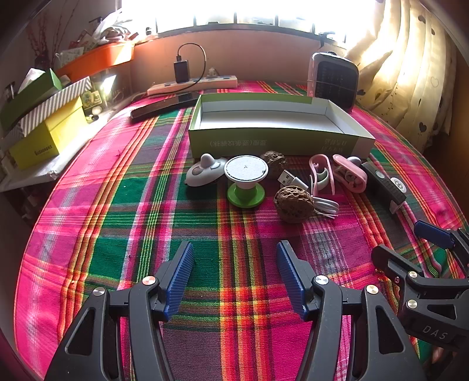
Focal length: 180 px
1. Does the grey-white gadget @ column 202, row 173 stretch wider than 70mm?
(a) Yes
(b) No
(b)
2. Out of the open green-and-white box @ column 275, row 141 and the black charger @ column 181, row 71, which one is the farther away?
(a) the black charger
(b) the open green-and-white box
(a)
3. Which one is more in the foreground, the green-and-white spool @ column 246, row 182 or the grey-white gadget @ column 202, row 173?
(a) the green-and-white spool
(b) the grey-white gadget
(a)
